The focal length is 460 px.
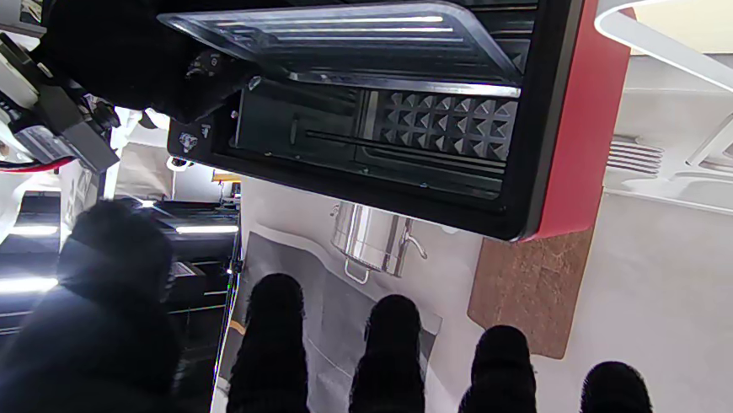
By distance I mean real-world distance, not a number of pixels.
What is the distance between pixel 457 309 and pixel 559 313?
15.2cm

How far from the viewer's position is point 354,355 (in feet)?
2.69

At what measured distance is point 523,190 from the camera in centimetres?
22.2

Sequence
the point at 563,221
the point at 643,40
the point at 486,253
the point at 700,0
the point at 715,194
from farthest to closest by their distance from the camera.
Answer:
the point at 486,253 → the point at 715,194 → the point at 700,0 → the point at 563,221 → the point at 643,40

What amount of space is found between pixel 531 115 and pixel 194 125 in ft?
0.90

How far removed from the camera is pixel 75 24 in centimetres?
29.6

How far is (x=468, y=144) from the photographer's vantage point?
419 mm

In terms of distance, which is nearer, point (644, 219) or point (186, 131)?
point (186, 131)

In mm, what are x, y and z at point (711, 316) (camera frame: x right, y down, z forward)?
(362, 115, 457)

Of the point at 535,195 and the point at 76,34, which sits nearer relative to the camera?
the point at 535,195

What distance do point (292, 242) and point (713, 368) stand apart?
727mm

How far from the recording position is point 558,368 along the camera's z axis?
1.842 feet

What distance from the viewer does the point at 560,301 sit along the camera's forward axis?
1.838 feet

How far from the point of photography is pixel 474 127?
416 mm

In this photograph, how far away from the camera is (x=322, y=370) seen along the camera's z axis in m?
0.90

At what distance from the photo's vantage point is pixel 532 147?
218 millimetres

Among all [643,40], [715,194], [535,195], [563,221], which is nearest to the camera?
[643,40]

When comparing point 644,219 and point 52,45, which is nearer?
point 52,45

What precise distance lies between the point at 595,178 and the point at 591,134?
0.05 metres

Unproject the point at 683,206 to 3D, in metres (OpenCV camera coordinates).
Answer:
(0.345, 0.001, 0.475)

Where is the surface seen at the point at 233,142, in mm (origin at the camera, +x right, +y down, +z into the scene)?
(-107, -52, 383)

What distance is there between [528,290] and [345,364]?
1.294ft
